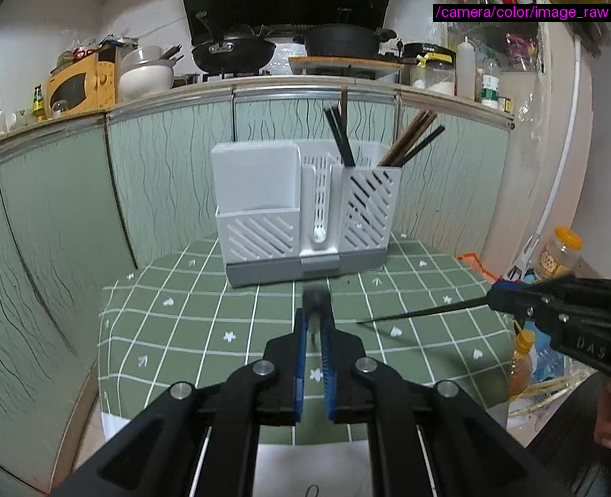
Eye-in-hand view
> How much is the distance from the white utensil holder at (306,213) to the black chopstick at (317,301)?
The distance is about 205 millimeters.
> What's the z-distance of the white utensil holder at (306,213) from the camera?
Approximately 330 millimeters.
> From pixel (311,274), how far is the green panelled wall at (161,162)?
About 617 millimeters, straight-line.
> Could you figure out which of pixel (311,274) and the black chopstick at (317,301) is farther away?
Pixel (311,274), it's more distant.
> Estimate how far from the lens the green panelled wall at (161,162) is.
Its depth is about 677 millimeters.
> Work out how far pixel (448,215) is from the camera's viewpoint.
769 millimeters, roughly.
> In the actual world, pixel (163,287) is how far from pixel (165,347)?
It comes to 115 millimeters.
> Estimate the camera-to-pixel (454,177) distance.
Roughly 705 millimeters from the viewpoint.
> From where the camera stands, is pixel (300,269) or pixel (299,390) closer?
pixel (299,390)
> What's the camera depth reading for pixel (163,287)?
Its depth is about 342 millimeters.
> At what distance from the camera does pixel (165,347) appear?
Looks like 254 millimeters.
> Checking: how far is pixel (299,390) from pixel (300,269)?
285 millimeters or so.
